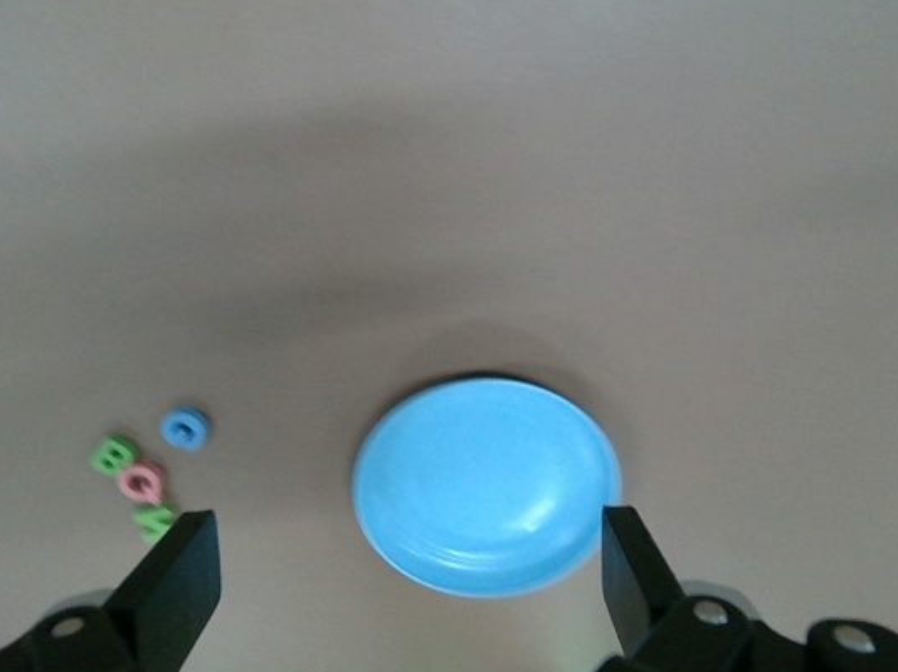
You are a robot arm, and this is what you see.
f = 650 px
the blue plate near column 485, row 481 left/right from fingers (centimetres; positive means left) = -4
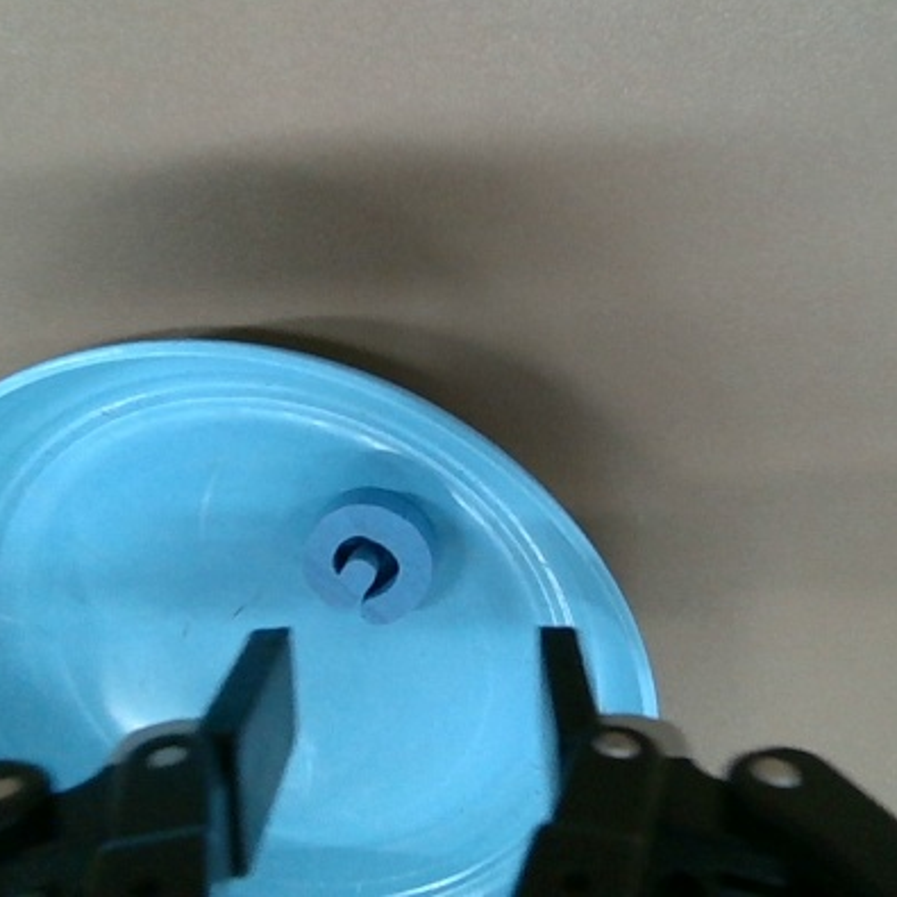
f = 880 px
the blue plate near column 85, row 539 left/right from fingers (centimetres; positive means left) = 9
